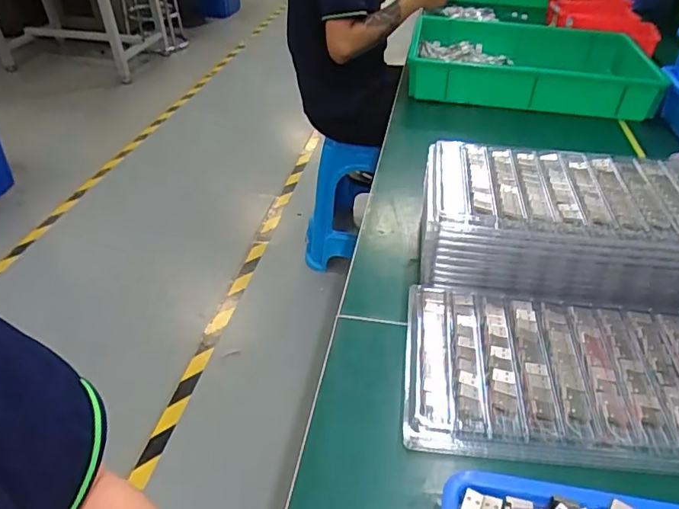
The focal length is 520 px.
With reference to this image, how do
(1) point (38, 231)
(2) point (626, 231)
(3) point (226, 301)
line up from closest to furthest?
(2) point (626, 231)
(3) point (226, 301)
(1) point (38, 231)

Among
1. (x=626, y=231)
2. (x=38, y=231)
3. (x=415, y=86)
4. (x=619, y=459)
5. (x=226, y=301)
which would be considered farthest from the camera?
(x=38, y=231)

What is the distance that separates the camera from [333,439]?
40.1 centimetres

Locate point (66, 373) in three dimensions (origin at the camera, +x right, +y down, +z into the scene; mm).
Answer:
(-158, 69, 314)

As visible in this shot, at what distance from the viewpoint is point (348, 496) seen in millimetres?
364

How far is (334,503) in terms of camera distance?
0.36 m

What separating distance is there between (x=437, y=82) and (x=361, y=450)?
68.0cm

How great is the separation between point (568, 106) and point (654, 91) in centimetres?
13.2

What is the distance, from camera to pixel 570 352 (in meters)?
0.44

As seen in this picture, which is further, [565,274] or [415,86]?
[415,86]

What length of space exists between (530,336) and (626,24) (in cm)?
100.8

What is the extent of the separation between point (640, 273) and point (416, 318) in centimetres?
22.1

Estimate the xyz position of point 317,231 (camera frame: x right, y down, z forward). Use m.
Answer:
(-0.071, -0.076, 1.702)

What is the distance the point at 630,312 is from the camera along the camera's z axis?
476mm

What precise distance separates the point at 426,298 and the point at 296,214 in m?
1.53

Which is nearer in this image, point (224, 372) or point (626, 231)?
point (626, 231)

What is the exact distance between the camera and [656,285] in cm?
48.5

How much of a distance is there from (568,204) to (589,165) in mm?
91

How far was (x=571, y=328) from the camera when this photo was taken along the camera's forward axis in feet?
1.51

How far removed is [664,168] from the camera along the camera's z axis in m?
0.54

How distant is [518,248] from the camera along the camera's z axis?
478 mm

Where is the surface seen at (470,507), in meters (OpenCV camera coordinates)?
(0.085, 0.163, 0.328)

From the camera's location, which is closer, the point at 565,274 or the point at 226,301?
the point at 565,274
